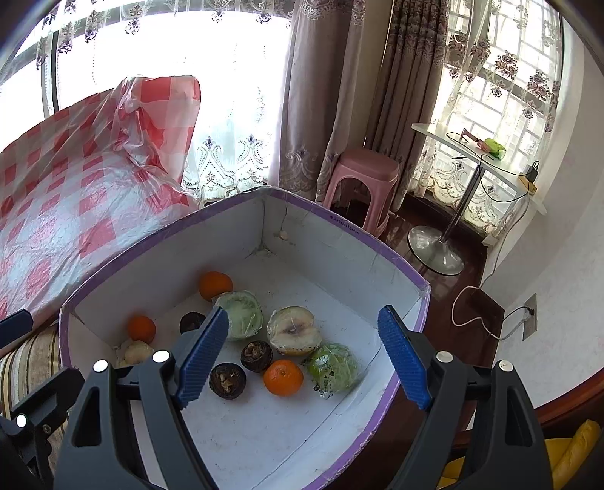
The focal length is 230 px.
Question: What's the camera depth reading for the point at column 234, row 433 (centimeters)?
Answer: 17.7

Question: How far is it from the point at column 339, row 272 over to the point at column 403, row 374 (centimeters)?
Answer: 22.0

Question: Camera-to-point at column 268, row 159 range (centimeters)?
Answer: 110.5

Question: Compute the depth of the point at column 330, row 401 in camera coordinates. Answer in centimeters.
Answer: 21.8

